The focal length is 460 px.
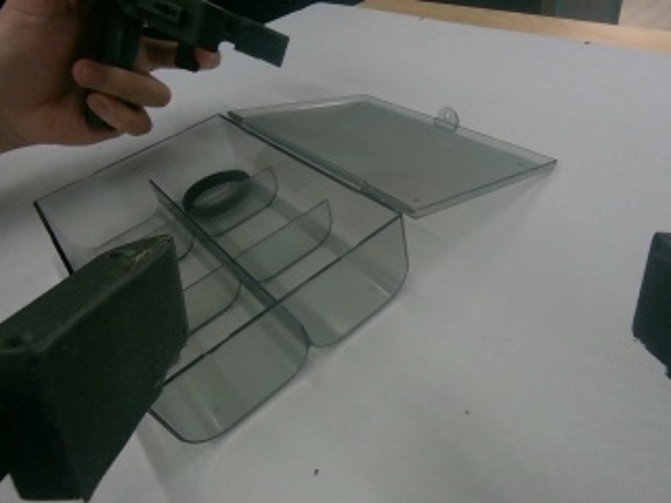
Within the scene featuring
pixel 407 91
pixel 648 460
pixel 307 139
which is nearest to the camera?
pixel 648 460

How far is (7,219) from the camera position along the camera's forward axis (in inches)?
14.22

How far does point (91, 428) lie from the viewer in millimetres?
64

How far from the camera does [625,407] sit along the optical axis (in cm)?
15.7

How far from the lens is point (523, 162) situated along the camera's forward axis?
0.904ft

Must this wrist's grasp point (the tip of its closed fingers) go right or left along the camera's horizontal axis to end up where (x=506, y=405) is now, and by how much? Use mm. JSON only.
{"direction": "right", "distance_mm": 46}

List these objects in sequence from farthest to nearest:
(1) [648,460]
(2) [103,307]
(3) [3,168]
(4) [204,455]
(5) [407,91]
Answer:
(3) [3,168]
(5) [407,91]
(4) [204,455]
(1) [648,460]
(2) [103,307]

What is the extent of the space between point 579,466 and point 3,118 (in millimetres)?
379

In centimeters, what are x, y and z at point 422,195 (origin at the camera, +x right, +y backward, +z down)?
(5.3, -27.2, -3.4)

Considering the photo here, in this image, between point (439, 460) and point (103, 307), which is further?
point (439, 460)

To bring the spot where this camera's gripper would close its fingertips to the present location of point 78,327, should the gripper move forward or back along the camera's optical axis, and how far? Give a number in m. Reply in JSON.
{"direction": "back", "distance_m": 0.048}

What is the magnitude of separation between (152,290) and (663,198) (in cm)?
25.7

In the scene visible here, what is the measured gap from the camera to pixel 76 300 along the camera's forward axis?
0.067 meters

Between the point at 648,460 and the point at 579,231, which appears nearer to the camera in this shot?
the point at 648,460

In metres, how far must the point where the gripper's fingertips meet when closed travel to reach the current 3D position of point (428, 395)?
0.085

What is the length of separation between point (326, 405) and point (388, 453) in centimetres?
3.3

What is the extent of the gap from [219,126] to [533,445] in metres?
0.265

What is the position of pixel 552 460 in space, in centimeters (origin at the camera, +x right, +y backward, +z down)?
(7.5, -15.0, 7.2)

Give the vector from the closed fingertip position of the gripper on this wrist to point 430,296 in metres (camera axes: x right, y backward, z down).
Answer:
(0.027, -0.103, 0.013)

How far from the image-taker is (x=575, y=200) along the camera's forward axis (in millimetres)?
242

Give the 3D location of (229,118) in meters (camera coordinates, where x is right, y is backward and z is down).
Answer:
(-0.068, -0.305, -0.087)

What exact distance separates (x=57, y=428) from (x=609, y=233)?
237 millimetres

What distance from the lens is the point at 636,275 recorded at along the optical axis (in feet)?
0.646

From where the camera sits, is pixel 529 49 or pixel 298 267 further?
pixel 529 49

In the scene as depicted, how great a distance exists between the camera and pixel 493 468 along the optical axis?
0.502 ft

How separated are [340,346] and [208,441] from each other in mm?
65

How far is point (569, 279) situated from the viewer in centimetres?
20.4
